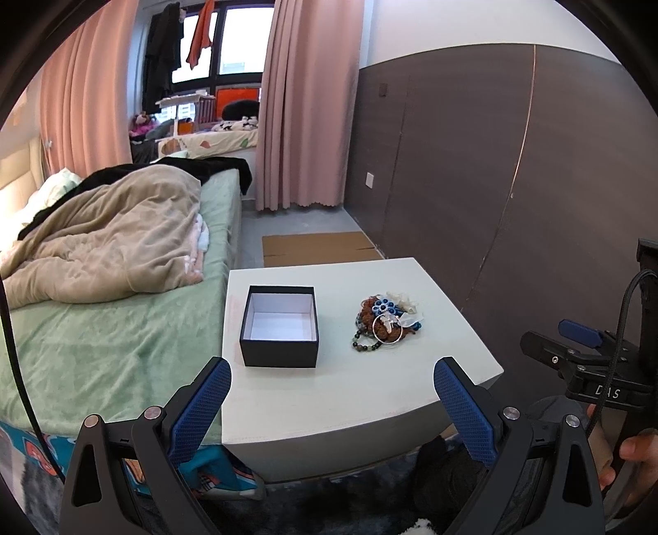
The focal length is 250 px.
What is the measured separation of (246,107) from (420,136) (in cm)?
135.9

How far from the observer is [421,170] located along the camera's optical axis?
1.020 m

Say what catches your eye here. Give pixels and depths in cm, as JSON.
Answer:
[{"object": "bed", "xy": [115, 288], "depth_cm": 36.8}, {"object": "black box", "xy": [281, 325], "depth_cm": 40.7}, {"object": "dark wardrobe wall", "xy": [494, 165], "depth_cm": 63.8}, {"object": "white table", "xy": [329, 395], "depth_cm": 31.6}]

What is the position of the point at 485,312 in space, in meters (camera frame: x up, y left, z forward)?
(-0.092, -0.543, 0.774)

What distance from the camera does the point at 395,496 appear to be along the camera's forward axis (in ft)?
1.612

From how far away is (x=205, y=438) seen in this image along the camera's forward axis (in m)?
0.247

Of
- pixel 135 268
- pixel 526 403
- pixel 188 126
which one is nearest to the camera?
pixel 135 268

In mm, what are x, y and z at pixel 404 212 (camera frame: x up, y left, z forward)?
(379, -373, 1220)

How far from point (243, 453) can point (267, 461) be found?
7.2 cm

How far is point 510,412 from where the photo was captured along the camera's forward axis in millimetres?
62

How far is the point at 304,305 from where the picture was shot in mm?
423

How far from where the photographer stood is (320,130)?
154.5 centimetres

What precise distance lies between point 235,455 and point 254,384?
11.3 centimetres

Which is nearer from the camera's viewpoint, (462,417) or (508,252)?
(462,417)

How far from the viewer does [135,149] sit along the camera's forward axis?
126.1 cm

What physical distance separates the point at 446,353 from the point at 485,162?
0.689 meters

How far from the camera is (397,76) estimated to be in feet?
3.277

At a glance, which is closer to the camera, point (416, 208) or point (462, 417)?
point (462, 417)
